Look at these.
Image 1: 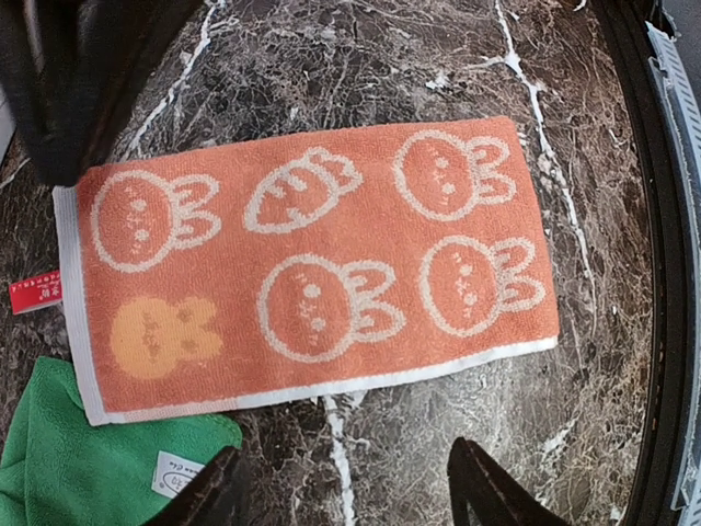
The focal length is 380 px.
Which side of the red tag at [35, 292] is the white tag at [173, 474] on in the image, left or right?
right
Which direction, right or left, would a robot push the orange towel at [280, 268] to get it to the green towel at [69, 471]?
left
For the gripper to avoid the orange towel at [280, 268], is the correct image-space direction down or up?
down
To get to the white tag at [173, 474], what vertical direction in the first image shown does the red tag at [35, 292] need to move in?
down
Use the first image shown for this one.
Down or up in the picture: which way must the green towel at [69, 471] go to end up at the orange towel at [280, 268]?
up
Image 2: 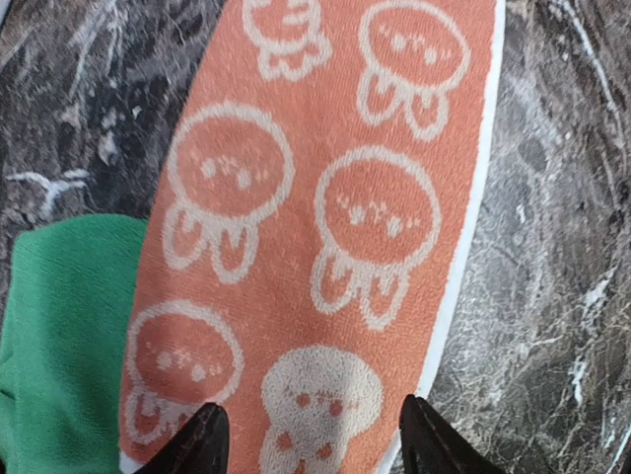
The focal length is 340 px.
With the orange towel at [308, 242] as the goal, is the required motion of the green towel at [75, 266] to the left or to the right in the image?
right
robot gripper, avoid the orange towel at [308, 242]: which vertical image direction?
down
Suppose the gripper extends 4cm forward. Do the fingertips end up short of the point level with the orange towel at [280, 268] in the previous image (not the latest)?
yes
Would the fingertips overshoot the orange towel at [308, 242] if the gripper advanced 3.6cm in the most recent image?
no
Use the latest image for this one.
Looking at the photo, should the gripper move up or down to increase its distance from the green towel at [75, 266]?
down
